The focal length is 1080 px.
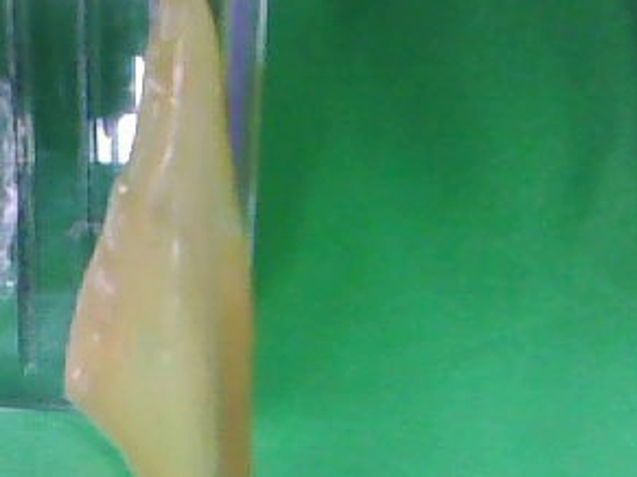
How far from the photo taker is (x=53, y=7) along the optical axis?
6.42 inches

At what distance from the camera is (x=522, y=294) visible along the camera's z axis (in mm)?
185

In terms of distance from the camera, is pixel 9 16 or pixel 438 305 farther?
pixel 438 305

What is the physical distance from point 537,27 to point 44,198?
0.273 feet

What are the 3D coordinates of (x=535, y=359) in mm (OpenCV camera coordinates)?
(38, 21, 191)

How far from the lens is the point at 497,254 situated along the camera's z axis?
182 millimetres

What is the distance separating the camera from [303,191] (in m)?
0.177

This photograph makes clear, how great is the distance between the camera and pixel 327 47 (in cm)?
16.6

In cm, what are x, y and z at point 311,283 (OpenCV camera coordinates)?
(-0.1, 0.8, 18.4)

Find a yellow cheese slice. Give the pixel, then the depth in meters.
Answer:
(180, 348), 0.153 meters

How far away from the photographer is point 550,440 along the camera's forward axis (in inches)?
7.79

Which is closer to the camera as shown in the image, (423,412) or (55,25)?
(55,25)

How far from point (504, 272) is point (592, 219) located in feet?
0.055

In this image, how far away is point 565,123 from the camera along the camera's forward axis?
6.77 inches

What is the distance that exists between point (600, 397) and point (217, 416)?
84 millimetres

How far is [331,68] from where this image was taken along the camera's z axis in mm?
168
